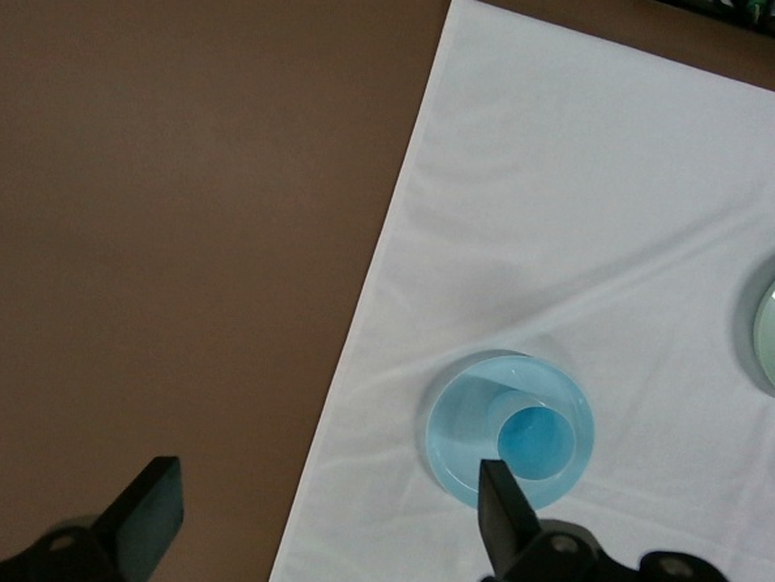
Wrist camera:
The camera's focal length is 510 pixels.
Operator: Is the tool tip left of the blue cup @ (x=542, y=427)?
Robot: yep
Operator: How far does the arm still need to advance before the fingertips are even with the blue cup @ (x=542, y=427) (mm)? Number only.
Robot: 351
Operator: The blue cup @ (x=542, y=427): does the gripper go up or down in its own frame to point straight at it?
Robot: down
